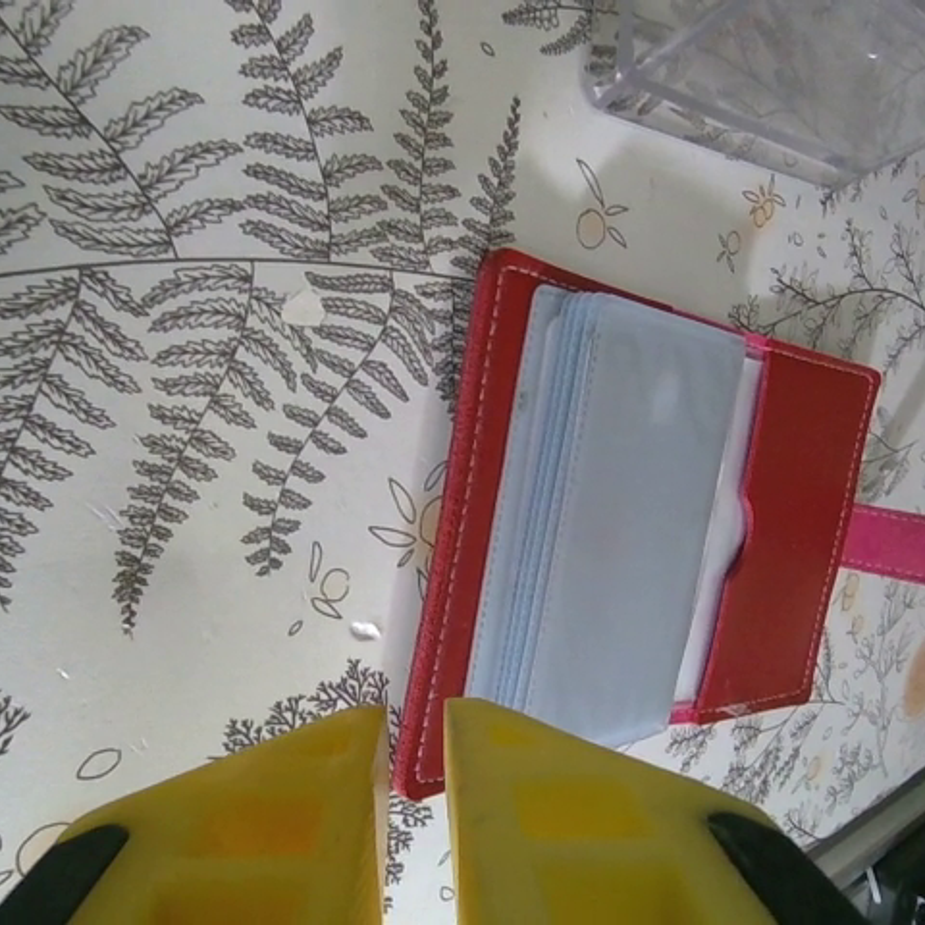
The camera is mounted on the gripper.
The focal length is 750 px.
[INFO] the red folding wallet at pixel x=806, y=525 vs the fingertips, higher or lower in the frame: Higher.
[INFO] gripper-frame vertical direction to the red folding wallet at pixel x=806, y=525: Down.
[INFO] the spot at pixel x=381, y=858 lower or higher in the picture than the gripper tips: Lower.
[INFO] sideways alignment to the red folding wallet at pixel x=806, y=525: Right 4.5 in.
